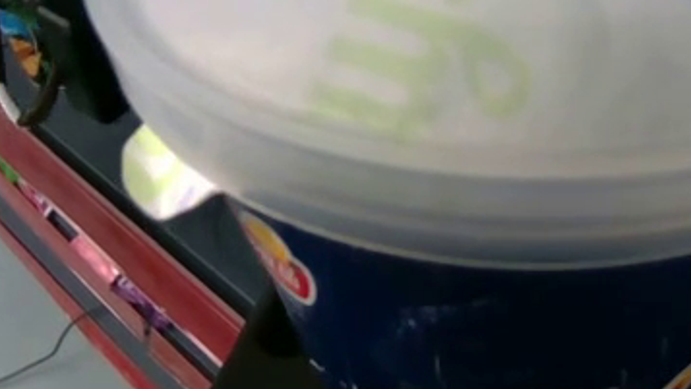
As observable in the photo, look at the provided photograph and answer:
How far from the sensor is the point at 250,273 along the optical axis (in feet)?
1.23

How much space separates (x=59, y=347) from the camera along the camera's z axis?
146.9 centimetres

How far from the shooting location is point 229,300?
0.37m

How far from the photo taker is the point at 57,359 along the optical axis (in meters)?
1.45

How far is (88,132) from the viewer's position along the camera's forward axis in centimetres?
47.8

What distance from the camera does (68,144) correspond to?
47.2 centimetres

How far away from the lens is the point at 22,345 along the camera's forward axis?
1471 mm

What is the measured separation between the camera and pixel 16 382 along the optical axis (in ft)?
4.71

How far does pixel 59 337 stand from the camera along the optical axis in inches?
57.83
